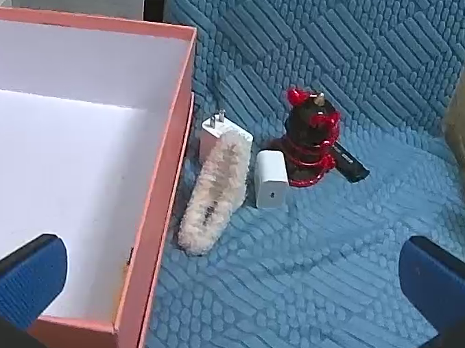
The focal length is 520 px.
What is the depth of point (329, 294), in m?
0.441
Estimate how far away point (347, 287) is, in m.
0.448
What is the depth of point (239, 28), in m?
0.552
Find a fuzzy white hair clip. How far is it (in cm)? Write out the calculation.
Location: (221, 183)
Opposite edges: (193, 254), (243, 135)
Size in pixels = √((243 − 193)² + (254 − 135)²) = 129 px
Physical size ≈ 11.7 cm
Distance = focal length × physical size / size in pixels = 520 × 11.7 / 129 = 47.2 cm
